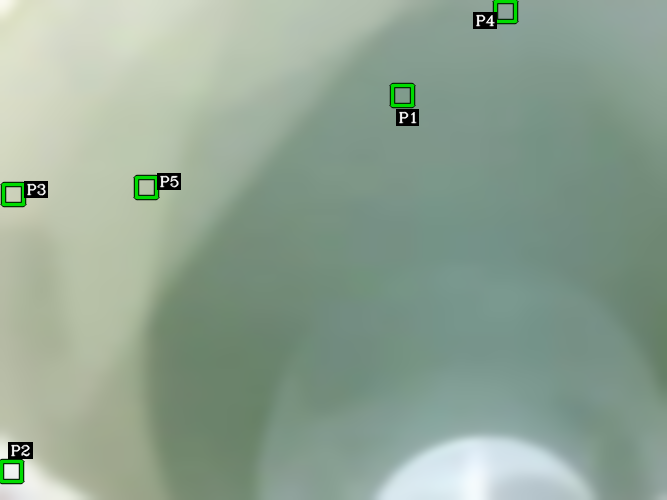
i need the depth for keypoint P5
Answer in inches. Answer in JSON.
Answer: {"value_in": 4.6}
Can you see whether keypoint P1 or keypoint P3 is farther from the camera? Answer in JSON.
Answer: {"value": "keypoint P1"}
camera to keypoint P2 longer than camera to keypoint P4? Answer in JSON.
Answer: {"value": false}
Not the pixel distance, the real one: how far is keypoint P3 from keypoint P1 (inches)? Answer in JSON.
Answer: {"value_in": 2.6}
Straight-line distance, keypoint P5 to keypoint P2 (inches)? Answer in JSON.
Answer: {"value_in": 2.5}
